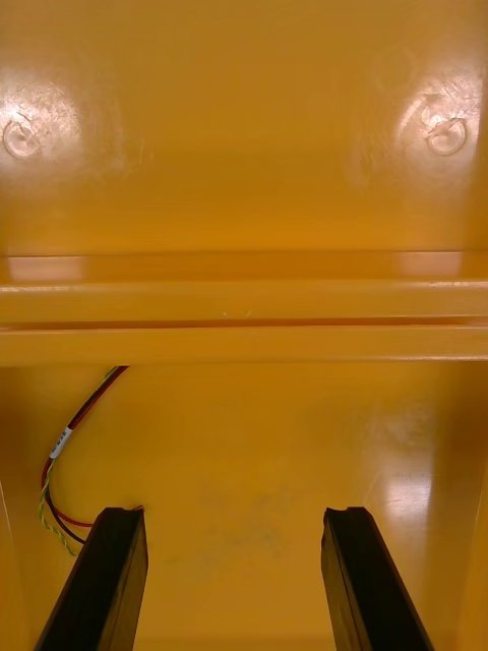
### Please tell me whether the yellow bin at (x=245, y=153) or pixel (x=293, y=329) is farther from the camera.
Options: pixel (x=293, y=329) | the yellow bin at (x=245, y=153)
the yellow bin at (x=245, y=153)

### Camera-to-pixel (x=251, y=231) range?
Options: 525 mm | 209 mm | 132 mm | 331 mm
209 mm

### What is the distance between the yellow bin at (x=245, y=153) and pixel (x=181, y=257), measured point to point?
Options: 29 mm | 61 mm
61 mm

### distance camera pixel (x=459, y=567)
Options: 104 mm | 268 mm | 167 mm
268 mm

